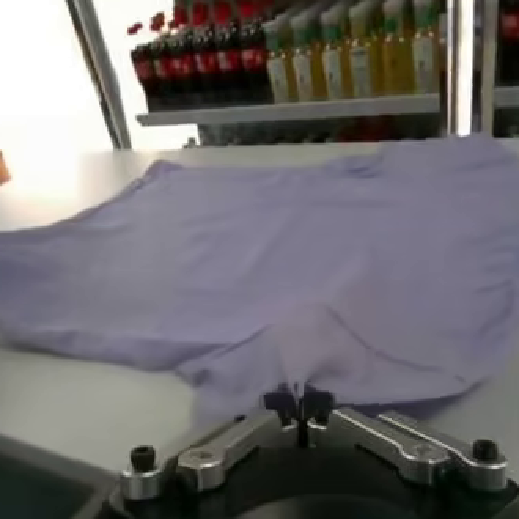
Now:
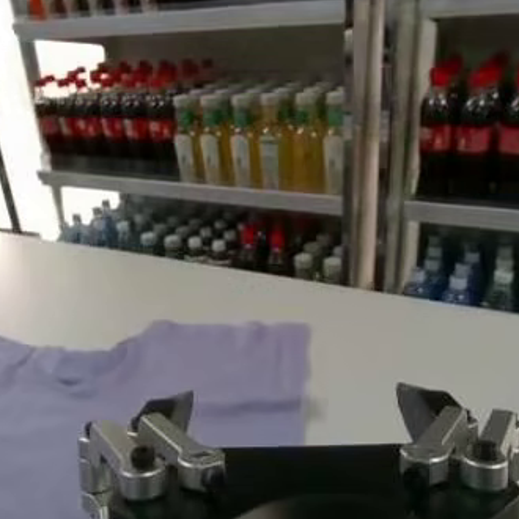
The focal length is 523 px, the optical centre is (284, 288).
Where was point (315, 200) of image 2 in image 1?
[407, 100]
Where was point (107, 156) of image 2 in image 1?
[202, 91]
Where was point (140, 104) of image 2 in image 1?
[232, 36]
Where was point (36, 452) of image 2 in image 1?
[330, 247]
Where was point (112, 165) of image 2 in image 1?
[207, 99]
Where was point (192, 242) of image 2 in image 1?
hidden
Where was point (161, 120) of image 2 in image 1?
[253, 47]
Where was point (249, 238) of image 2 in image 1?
hidden
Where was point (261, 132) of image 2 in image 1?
[351, 45]
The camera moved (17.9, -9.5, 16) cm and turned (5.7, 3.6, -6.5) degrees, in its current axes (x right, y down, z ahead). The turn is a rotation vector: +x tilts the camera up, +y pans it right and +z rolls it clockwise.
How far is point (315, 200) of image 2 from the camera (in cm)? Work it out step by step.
Same point in image 1: (407, 100)
Lens distortion: small
Without the rotation = (407, 100) rotated by (-5.7, -3.6, 6.5) degrees = (387, 171)
Shift in x = 387 - 315 = 72 px
Pixels from centre = 387 - 284 = 103 px
Depth = (focal length × move right - pixels from centre × move ahead) / shift = (523 × 17.9 - 103 × 16) / 72 = (9361.7 - 1648) / 72 = 7713.7 / 72 = 107.1 cm
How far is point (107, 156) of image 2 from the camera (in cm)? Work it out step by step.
Same point in image 1: (202, 91)
Lens distortion: small
Without the rotation = (202, 91) rotated by (-5.7, -3.6, 6.5) degrees = (191, 137)
Shift in x = 191 - 107 = 84 px
Pixels from centre = 191 - 284 = -93 px
Depth = (focal length × move right - pixels from centre × move ahead) / shift = (523 × 17.9 - (-93) × 16) / 84 = (9361.7 - (-1488)) / 84 = 10849.7 / 84 = 129.2 cm
